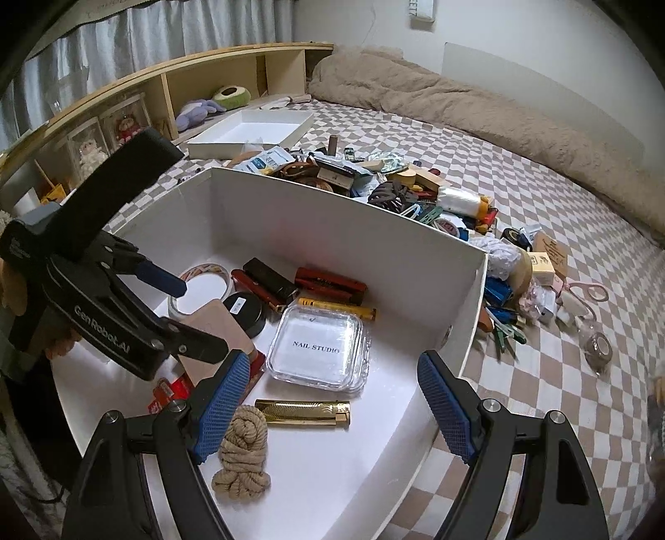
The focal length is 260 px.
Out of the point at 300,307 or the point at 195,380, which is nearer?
the point at 195,380

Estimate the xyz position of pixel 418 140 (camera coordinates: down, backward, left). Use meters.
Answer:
(-0.446, -0.663, -0.254)

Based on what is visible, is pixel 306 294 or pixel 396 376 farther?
pixel 306 294

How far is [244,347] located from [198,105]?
0.983 metres

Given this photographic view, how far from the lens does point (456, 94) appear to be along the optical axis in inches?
29.59

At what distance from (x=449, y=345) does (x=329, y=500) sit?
15.5 centimetres

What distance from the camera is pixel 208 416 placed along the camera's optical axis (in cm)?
6.3

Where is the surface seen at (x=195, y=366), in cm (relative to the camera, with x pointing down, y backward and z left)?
(6.8, -18.7, 11.8)

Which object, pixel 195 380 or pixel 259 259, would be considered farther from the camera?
pixel 259 259

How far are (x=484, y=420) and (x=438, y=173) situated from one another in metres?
0.570

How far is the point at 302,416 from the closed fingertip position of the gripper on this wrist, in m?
0.098

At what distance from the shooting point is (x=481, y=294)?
0.448ft

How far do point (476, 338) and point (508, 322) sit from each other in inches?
1.86

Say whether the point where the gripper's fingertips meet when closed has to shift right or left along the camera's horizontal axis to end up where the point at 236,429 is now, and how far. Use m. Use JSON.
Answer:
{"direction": "left", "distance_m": 0.071}

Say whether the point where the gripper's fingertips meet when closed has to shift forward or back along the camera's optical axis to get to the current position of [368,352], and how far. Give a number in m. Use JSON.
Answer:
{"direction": "forward", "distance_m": 0.099}

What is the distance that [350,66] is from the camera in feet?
2.734

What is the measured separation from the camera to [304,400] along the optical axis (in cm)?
20.8

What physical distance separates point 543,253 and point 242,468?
1.444ft

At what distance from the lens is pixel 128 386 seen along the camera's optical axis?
7.98 inches

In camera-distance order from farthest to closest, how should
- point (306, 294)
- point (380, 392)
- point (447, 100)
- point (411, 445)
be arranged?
point (447, 100) → point (306, 294) → point (380, 392) → point (411, 445)

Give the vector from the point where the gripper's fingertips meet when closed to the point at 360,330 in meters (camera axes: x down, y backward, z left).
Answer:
(0.004, -0.099, -0.022)

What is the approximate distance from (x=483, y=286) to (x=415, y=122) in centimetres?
93.6

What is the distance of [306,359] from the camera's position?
0.698 ft

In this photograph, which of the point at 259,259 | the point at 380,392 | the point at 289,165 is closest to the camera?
the point at 380,392

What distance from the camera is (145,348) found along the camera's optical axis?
0.092 m

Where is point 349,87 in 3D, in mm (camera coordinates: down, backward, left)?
(-864, -870, -62)

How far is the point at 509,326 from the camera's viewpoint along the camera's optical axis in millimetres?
241
